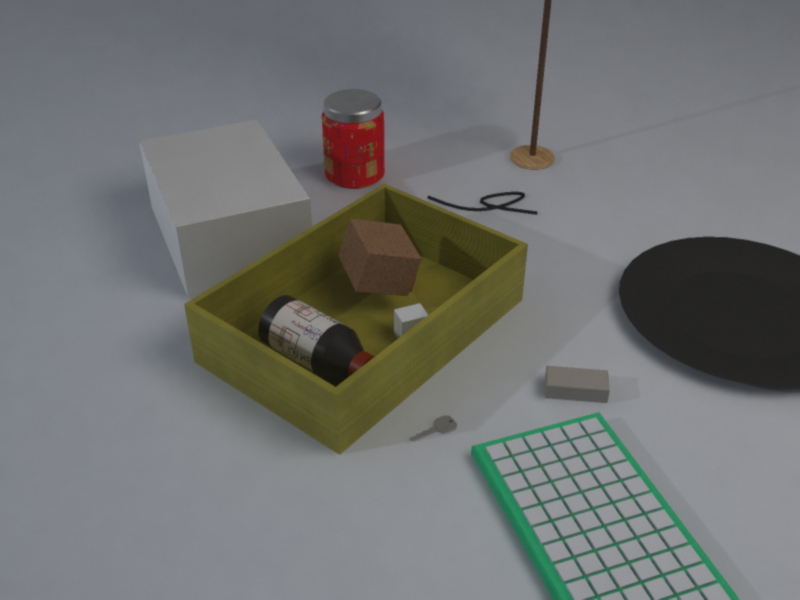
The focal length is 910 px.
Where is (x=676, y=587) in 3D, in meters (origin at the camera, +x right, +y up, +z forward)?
(0.211, -0.220, 0.697)

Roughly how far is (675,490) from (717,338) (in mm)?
222

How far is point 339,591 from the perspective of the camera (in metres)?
0.713

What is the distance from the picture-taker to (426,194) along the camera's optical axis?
1.192m

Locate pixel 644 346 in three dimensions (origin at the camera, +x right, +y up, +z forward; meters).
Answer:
(0.255, -0.048, 0.949)

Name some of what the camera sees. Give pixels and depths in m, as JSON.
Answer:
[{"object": "jar", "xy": [353, 138], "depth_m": 1.152}]

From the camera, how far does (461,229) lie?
101.1 centimetres

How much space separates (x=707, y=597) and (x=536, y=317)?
372 millimetres

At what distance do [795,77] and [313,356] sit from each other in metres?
1.041

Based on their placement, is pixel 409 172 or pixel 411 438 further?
pixel 409 172

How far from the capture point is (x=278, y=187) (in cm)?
101.8

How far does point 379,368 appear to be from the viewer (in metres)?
0.823

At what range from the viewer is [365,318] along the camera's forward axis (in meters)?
0.981

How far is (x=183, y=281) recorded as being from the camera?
3.337ft

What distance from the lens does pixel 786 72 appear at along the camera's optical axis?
1504 millimetres

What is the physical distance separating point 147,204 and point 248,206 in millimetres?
247

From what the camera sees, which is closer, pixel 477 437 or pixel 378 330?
pixel 477 437

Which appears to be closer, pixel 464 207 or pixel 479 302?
pixel 479 302
